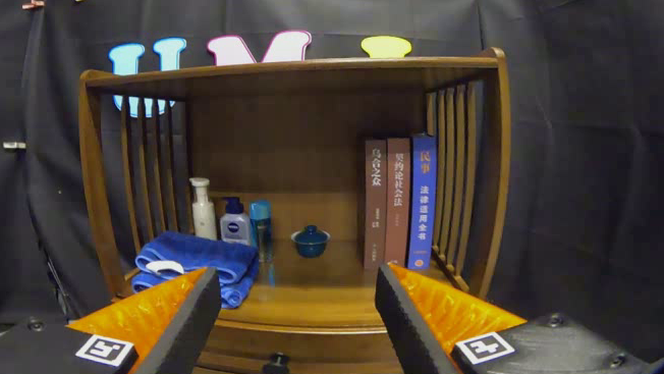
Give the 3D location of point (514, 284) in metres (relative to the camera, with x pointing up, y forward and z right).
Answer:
(-0.407, 0.974, 0.623)

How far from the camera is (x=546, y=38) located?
2.450 ft

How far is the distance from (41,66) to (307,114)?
4.015 feet

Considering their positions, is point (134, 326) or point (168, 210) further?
point (168, 210)

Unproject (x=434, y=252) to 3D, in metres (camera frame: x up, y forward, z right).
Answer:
(-0.149, 0.617, 0.198)

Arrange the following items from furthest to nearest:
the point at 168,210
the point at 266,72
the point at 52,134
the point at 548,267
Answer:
the point at 52,134
the point at 548,267
the point at 168,210
the point at 266,72

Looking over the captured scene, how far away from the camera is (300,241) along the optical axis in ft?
2.121

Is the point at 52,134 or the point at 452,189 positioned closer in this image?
the point at 452,189

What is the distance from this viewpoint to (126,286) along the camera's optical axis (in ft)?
1.501

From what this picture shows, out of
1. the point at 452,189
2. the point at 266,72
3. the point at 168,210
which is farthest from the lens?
the point at 168,210

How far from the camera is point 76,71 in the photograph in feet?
3.059

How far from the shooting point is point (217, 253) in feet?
1.730

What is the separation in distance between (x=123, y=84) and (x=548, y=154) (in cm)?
104.4

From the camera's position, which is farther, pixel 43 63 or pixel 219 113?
pixel 43 63

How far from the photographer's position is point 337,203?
74.6 centimetres

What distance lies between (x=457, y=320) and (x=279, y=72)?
35.0 centimetres

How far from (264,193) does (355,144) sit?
240 mm

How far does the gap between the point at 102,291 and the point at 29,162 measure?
714mm

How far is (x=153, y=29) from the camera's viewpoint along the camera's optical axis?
2.994 feet

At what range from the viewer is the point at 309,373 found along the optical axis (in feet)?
1.470

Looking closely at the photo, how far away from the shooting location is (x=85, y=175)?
14.97 inches

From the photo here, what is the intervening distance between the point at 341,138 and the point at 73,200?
1132 mm

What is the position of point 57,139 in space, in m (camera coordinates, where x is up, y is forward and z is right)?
(0.166, 0.984, -1.083)
